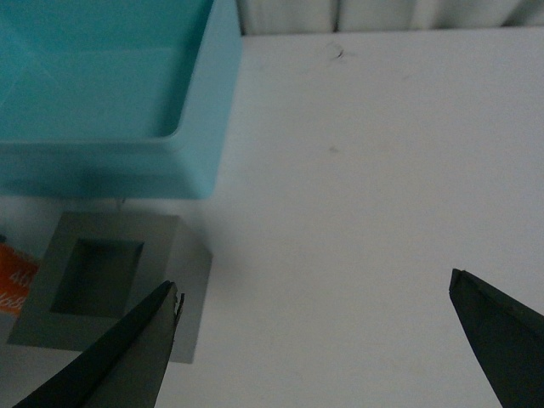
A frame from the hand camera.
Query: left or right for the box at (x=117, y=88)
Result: My answer: left.
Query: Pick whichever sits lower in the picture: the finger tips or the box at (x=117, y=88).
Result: The finger tips are lower in the picture.
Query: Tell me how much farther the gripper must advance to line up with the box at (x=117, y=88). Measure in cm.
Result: That'd be 35.3 centimeters.
